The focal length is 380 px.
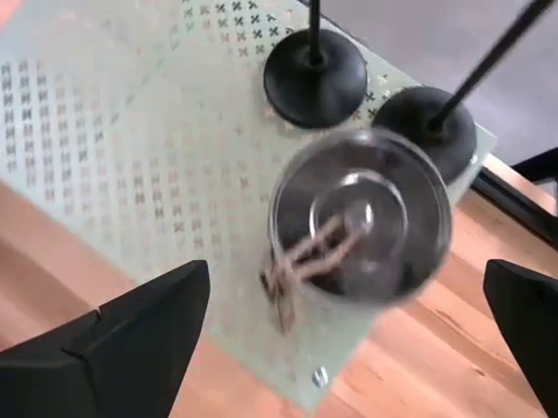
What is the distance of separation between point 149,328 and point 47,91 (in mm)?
251

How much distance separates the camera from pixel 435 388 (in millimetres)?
348

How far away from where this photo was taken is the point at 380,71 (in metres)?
0.25

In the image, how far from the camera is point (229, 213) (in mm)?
247

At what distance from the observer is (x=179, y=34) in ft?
0.88

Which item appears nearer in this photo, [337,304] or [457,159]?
[337,304]

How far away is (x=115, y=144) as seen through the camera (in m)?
0.26

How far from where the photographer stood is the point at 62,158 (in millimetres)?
260

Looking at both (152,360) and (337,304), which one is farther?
(337,304)

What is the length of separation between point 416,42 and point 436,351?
102.5cm

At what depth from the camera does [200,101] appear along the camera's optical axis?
260mm

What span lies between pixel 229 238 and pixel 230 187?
33mm

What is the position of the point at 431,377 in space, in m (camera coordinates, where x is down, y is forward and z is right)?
(0.164, 0.350, 0.148)

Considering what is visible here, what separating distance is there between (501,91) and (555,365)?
1282 millimetres

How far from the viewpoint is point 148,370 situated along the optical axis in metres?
0.08

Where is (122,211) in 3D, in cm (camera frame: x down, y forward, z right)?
(0.2, 25.2, -9.9)

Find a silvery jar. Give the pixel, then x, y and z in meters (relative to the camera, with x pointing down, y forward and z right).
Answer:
(360, 226), at (0.007, 0.151, 0.034)

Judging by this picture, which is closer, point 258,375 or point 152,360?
point 152,360
